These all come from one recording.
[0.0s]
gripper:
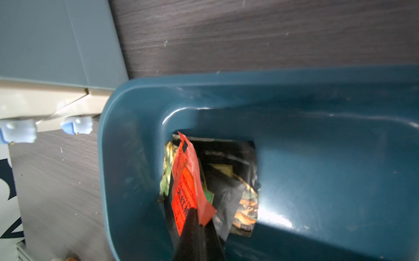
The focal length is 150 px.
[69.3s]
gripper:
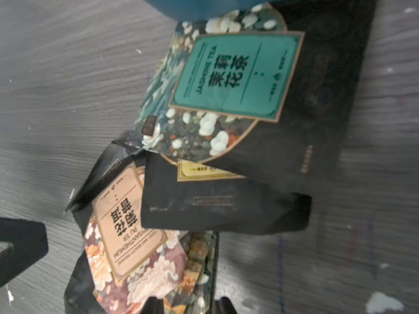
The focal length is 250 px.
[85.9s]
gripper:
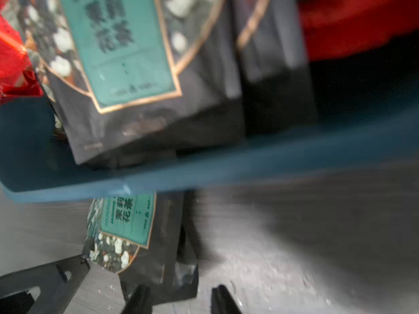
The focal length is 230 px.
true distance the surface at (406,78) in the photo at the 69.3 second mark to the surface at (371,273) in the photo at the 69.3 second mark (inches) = 2.6
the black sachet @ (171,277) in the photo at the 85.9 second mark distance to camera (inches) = 4.9
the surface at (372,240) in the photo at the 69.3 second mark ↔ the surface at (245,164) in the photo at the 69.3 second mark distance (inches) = 2.1
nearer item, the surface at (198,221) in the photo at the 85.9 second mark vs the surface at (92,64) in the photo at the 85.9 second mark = surface at (92,64) in the photo at the 85.9 second mark
